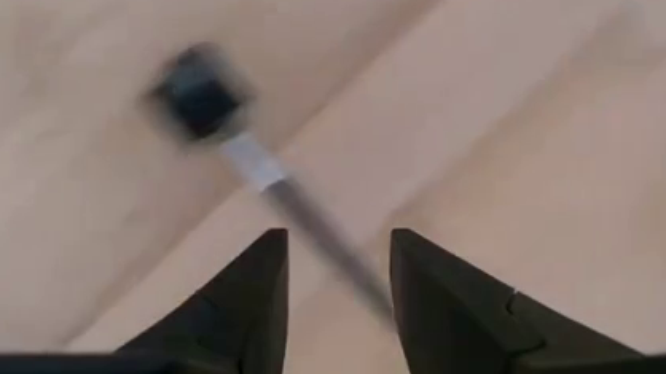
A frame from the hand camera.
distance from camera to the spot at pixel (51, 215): 16.0cm.
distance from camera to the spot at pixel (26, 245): 16.1cm.
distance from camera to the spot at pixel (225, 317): 6.8cm.
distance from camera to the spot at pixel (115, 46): 15.0cm.
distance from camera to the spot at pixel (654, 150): 20.8cm.
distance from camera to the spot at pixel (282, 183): 17.6cm.
